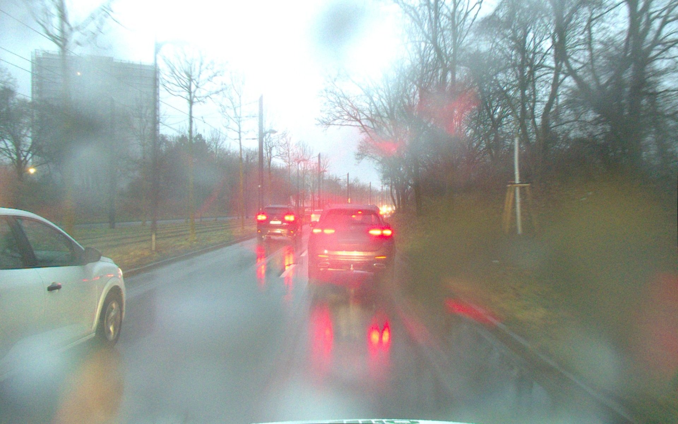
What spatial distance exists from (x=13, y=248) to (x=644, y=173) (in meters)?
15.1

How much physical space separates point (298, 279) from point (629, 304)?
588 centimetres

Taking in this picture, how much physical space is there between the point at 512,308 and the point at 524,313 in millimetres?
455

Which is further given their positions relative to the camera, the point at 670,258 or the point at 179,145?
the point at 179,145

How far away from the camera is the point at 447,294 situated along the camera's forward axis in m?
10.4

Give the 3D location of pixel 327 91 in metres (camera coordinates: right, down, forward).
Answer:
(-1.07, -7.00, 35.76)

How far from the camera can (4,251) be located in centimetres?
422

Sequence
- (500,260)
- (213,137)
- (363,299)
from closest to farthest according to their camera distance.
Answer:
(363,299) → (500,260) → (213,137)

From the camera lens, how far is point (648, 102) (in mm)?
11815

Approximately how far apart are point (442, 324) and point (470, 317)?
2.87 meters

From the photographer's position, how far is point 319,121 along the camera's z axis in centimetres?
3737

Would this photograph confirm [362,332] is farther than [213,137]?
No

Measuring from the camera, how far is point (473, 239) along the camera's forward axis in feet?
56.3

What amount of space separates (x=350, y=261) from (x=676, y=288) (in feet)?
18.3

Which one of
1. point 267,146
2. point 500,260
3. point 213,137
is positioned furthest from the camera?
point 213,137

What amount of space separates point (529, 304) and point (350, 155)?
485 cm

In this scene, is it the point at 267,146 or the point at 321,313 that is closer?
the point at 321,313

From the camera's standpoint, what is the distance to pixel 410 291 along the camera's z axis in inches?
440

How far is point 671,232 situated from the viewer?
1050cm

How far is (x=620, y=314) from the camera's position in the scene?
284 inches

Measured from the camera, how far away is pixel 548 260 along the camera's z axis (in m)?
11.4

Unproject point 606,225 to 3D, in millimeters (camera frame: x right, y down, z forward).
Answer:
(5619, 348, 12248)

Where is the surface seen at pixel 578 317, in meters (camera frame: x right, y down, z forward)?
(2.85, 1.27, 6.95)
